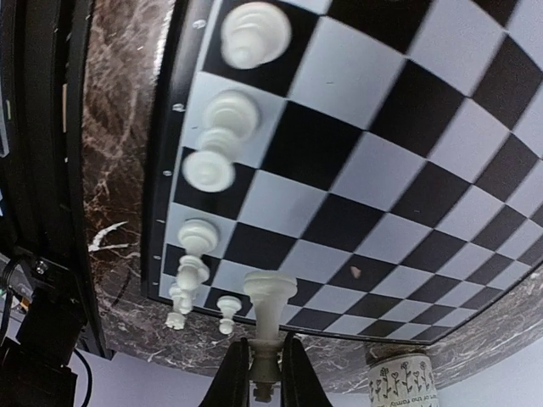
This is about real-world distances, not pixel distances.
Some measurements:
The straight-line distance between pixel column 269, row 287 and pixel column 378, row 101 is 7.5 cm.
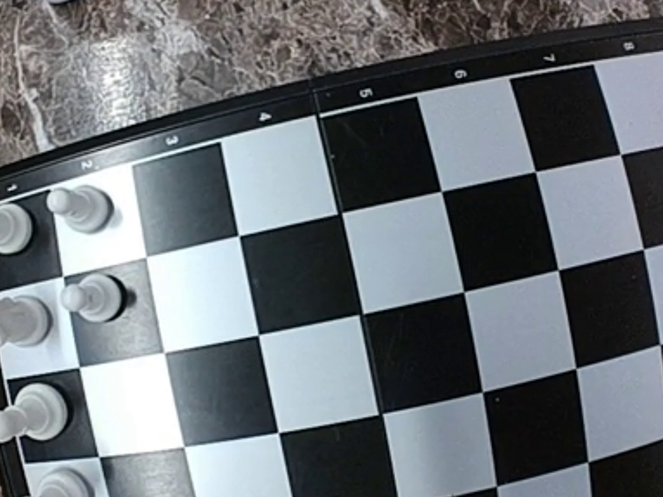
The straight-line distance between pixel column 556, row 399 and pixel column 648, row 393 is 3.3 cm.
